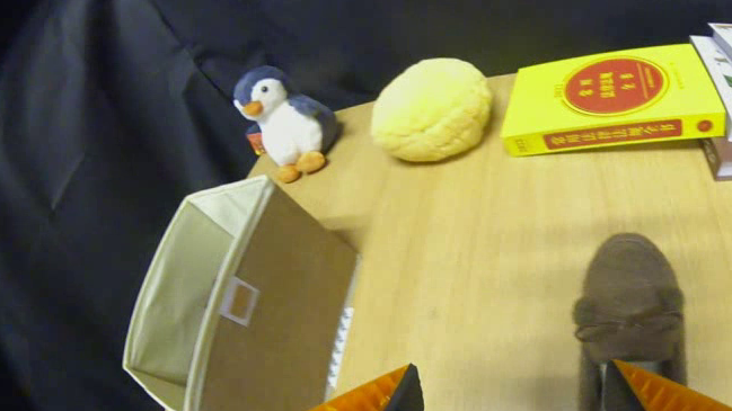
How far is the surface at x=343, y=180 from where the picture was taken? 23.5 inches.
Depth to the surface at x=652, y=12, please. 14.6 inches.
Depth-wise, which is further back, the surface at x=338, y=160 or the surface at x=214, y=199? The surface at x=338, y=160.
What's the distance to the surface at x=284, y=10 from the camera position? 28.2 inches.
